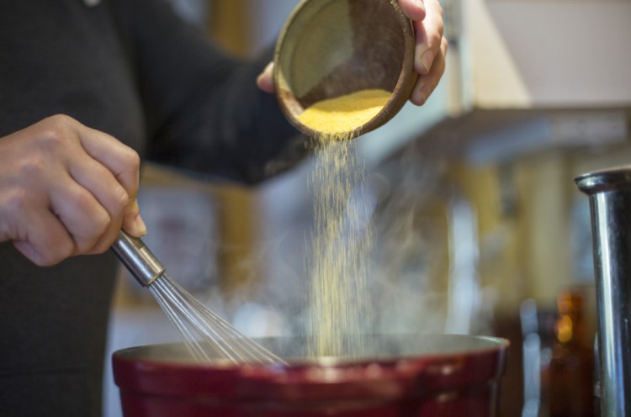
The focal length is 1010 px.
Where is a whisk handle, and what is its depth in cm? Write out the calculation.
Position in the image: (137, 259)
Edge pixels: (118, 238), (156, 278)
Apparent size = √((156 - 118)² + (278 - 238)²) = 55 px
Real size ≈ 3.6 cm
Depth = focal length · real size / apparent size = 1010 · 3.6 / 55 = 66.1 cm
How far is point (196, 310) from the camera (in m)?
0.703
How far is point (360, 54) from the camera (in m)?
0.788
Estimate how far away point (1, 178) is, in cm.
60.7
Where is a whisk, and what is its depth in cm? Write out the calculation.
Position in the image: (188, 311)
Edge pixels: (114, 242), (264, 363)
Apparent size = √((264 - 114)² + (363 - 242)²) = 193 px
Real size ≈ 13.3 cm
Depth = focal length · real size / apparent size = 1010 · 13.3 / 193 = 69.6 cm
